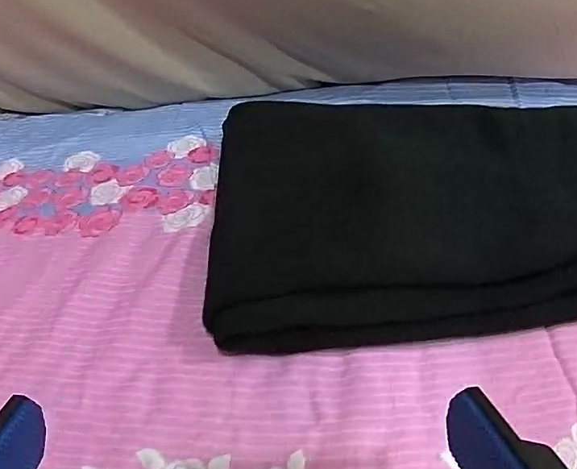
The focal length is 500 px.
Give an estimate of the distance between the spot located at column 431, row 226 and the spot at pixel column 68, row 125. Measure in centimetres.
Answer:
42.0 centimetres
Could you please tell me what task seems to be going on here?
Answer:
The gripper seems to be handling or folding a piece of cloth on a patterned bedspread.
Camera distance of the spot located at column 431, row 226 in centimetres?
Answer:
27.3 centimetres
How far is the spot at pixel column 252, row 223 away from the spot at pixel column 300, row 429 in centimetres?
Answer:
12.4 centimetres
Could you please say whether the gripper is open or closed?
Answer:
It is open.
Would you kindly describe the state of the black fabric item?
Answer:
It is folded in layers and lying flat.
